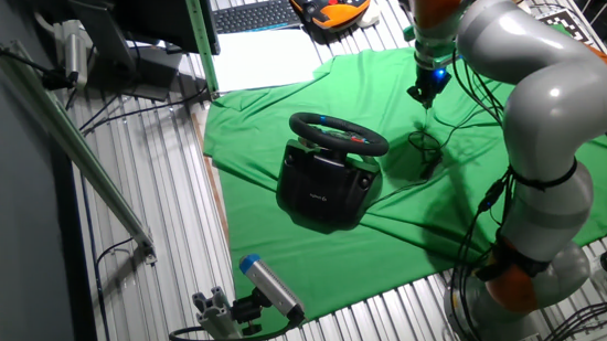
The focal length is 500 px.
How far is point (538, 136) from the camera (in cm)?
75.8
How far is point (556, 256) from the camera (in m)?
0.91
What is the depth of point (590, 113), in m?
0.75
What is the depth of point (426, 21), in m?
1.06
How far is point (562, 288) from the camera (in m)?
0.96
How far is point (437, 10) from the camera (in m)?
1.02
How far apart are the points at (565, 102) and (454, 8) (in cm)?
37.9
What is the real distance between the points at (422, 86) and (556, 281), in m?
0.56
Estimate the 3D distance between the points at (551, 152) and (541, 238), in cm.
19.7
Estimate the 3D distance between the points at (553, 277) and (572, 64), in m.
0.40
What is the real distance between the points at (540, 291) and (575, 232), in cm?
13.6
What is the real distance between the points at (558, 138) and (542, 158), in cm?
4.2
